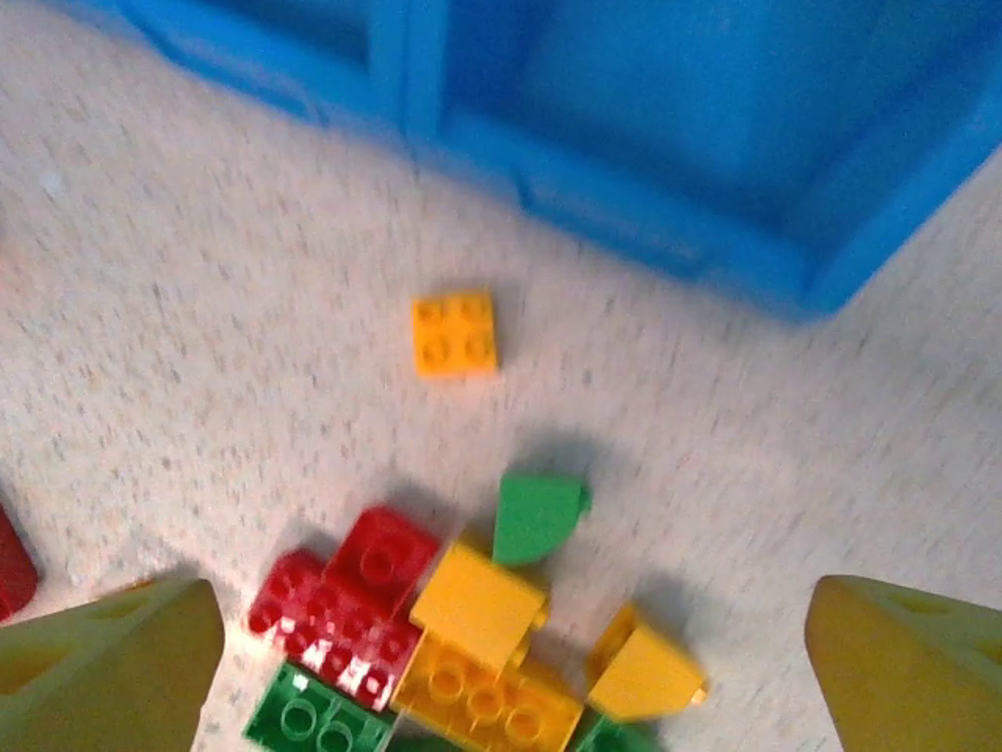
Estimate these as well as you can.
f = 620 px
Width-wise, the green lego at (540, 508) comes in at 2.7cm.
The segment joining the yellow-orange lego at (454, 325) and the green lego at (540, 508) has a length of 7.6cm.
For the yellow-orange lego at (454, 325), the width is 3.1cm.
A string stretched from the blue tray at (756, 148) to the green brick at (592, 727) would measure 23.4cm.
